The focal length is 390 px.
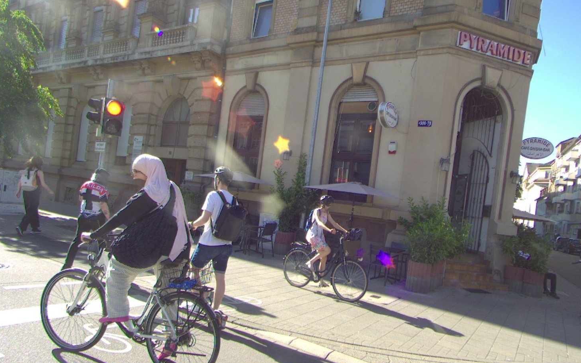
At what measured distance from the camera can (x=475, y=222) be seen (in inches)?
417

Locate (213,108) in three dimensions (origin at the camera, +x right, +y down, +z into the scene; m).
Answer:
(-2.71, -2.49, 14.50)

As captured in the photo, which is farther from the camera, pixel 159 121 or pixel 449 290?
pixel 159 121

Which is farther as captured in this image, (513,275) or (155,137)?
(155,137)

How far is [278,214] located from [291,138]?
2472 mm

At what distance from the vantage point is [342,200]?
11222mm

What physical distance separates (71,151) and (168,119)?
6.82m

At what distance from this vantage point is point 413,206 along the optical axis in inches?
377

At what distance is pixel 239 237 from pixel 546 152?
1029 centimetres

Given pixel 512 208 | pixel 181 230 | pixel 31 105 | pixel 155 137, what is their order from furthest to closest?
pixel 155 137 > pixel 31 105 > pixel 512 208 > pixel 181 230

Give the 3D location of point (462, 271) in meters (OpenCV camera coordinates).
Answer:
(4.43, 2.22, 9.67)

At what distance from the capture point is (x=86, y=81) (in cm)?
1968

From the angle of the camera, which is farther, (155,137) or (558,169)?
(558,169)

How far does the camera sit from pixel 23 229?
9619 millimetres

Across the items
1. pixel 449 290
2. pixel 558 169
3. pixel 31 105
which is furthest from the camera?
pixel 558 169

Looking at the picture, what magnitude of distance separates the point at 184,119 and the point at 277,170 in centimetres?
548

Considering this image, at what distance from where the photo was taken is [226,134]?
46.2 ft

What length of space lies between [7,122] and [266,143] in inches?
347

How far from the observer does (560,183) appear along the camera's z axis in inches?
2359

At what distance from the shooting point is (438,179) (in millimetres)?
9583

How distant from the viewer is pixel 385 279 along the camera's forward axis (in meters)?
8.86

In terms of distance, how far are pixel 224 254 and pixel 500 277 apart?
813cm

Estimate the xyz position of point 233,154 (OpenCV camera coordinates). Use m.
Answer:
(-1.96, -0.89, 14.03)
